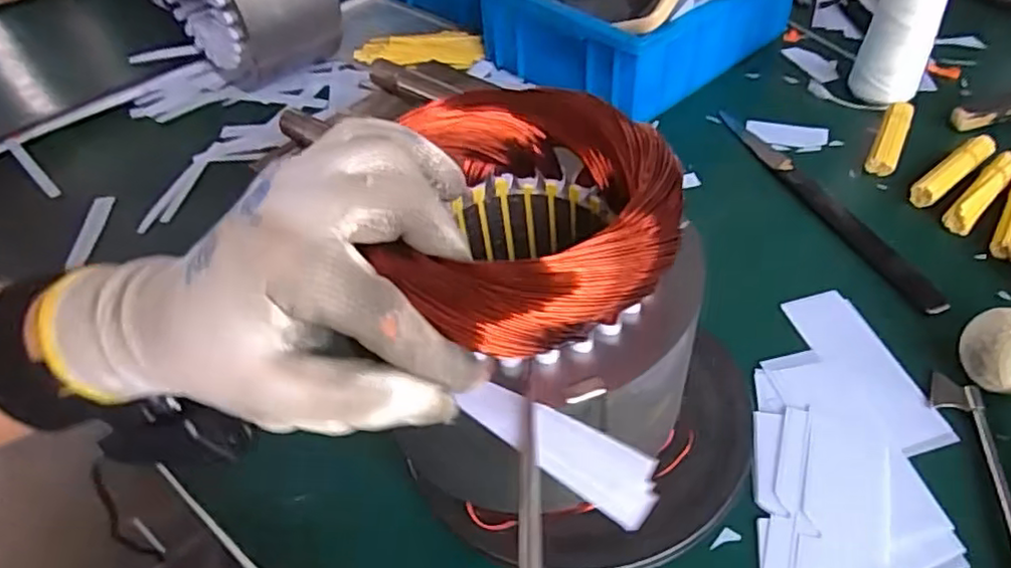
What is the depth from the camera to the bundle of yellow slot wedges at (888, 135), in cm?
55.0
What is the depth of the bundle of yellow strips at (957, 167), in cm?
51.9
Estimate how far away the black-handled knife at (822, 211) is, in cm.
50.8
